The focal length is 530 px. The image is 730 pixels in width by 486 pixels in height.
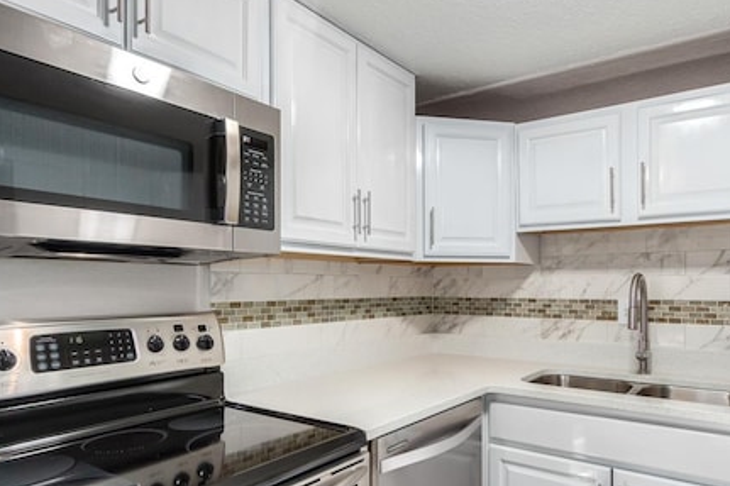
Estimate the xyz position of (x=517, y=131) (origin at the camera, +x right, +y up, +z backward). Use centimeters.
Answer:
(66, 48, -229)

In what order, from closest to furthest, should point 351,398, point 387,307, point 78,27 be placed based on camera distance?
point 78,27 → point 351,398 → point 387,307

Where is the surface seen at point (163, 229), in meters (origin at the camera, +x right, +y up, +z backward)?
(-0.44, 0.03, -1.24)

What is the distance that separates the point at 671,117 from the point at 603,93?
51 cm

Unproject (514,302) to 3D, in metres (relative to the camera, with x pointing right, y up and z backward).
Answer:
(0.73, -0.29, -2.55)

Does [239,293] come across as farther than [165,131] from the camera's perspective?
Yes

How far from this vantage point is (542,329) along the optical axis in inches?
96.1

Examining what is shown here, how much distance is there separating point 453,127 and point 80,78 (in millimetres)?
1494

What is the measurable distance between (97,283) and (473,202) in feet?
4.74

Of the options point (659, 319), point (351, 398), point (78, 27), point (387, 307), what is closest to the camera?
point (78, 27)

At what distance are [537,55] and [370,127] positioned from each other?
2.35ft

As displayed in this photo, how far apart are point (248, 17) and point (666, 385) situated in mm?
1936

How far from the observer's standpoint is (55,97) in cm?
110

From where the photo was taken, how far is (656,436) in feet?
5.08

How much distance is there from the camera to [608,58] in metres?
2.07

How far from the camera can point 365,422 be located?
1.43 metres

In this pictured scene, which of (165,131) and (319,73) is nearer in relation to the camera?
(165,131)

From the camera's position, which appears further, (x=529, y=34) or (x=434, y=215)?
(x=434, y=215)

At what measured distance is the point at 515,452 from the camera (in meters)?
1.82

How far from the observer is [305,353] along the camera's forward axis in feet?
6.93

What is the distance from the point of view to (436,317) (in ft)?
9.31

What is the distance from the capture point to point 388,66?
2.12 meters

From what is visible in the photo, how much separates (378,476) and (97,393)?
750 millimetres
